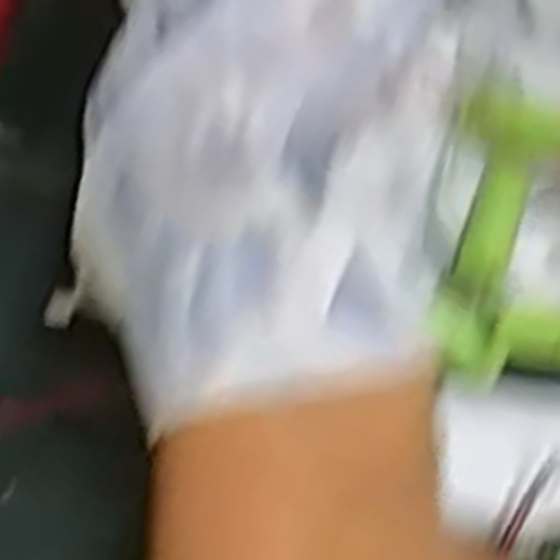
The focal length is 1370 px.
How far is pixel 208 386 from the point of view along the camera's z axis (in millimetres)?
287

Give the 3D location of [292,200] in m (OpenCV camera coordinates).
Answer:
(0.003, -0.017, 0.285)

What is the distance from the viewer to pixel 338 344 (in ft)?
0.944

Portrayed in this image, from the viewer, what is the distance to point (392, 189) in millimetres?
300

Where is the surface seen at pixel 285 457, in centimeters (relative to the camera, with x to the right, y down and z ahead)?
(0.1, 3.7, 28.2)

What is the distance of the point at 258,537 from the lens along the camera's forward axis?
0.283m

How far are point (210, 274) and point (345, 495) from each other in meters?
0.054

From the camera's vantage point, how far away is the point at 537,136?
0.415 m

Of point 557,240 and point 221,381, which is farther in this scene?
point 557,240

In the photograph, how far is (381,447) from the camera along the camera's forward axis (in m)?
0.290

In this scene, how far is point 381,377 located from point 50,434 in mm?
132

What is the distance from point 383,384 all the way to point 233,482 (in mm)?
38

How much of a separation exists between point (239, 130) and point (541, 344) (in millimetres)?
142

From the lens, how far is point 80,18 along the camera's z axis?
0.867 m

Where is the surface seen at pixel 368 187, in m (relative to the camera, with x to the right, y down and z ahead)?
(0.019, -0.020, 0.295)

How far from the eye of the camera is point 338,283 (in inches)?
11.37

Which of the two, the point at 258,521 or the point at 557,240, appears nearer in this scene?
the point at 258,521

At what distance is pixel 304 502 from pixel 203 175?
2.83 inches

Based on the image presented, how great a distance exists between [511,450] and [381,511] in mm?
100

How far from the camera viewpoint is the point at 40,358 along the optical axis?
0.396m
